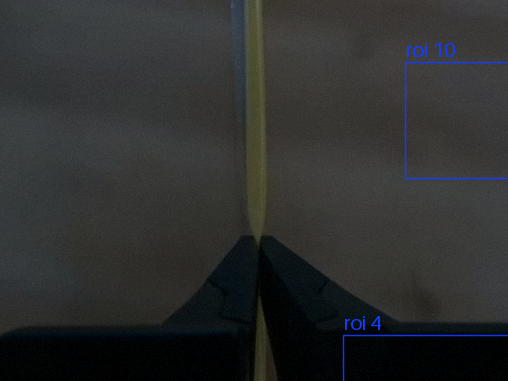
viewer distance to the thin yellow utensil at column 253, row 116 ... 109 mm
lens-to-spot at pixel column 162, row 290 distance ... 105 mm
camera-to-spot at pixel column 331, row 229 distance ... 110 mm
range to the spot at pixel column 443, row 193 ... 113 mm
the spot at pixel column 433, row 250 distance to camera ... 113 mm
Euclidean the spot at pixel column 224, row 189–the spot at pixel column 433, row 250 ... 69 mm
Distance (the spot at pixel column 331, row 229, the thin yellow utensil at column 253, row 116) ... 43 mm
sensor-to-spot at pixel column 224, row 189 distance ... 108 mm
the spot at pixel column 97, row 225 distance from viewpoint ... 104 mm
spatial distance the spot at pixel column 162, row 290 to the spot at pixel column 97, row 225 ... 29 mm
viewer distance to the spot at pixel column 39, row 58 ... 104 mm
